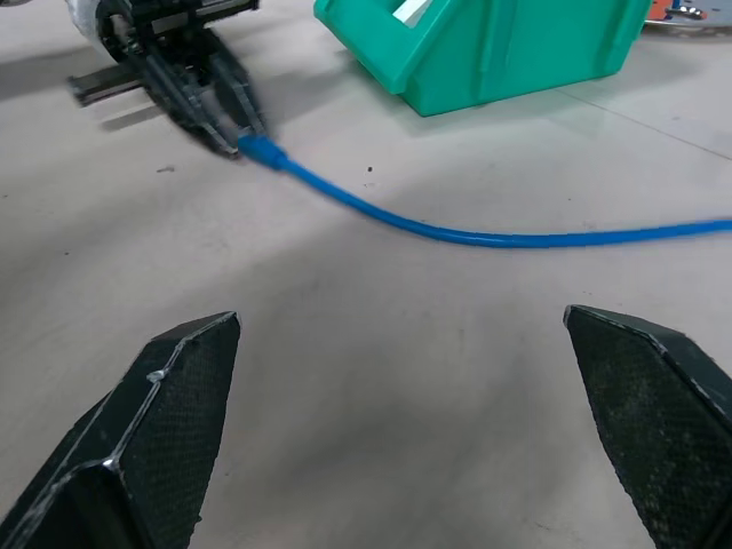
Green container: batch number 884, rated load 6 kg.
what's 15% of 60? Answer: It's 9
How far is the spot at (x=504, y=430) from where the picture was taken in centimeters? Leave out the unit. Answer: 11.8
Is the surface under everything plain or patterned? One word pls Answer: Plain
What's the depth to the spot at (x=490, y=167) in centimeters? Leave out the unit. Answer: 20.4
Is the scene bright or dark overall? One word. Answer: Bright
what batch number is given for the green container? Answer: The green container's batch number is 884.
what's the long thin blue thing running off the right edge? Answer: It looks like a blue cable or cord.
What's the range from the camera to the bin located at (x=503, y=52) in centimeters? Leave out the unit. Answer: 22.4
